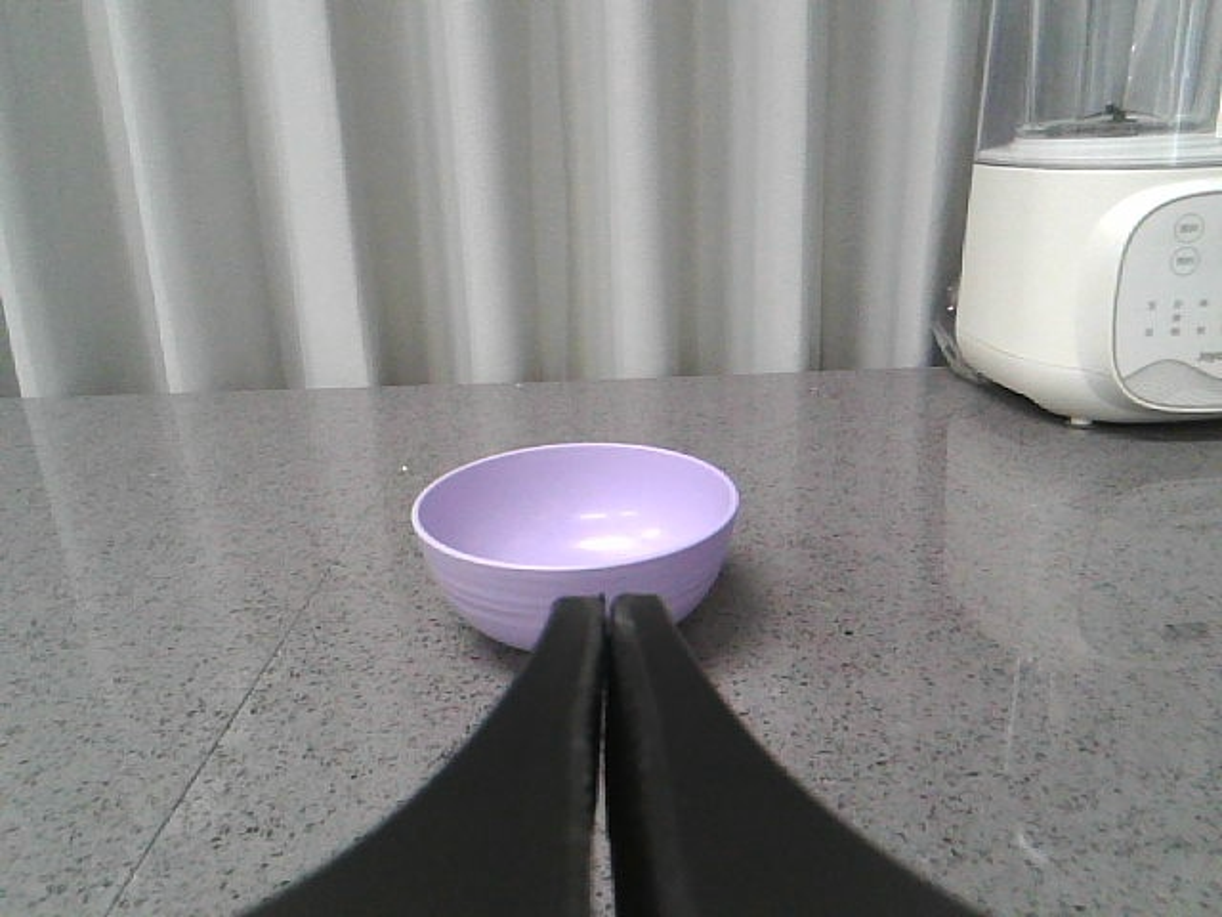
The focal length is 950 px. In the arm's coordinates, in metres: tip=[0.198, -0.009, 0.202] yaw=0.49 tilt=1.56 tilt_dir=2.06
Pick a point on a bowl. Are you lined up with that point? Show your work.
Bowl: at (527, 526)
Where the gripper would land if lowered straight down: below the image
Gap right in the image ≈ -0.041 m
Gap up in the image ≈ 0.287 m
Image right, in the arm's axes = (cos(yaw), sin(yaw)) = (cos(0.49), sin(0.49)) = (0.882, 0.471)
Image up, in the arm's axes = (-sin(yaw), cos(yaw)) = (-0.471, 0.882)
Move = gap right × image right + gap up × image up = -0.041 × (0.882, 0.471) + 0.287 × (-0.471, 0.882) = (-0.171, 0.234) m
Target = tip + move = (0.198, -0.009) + (-0.171, 0.234) = (0.027, 0.225) m
Length of the move = √((-0.171)² + 0.234²) = 0.290 m
Lined up (within 0.02 m)? 0.290 ≥ 0.02, so no
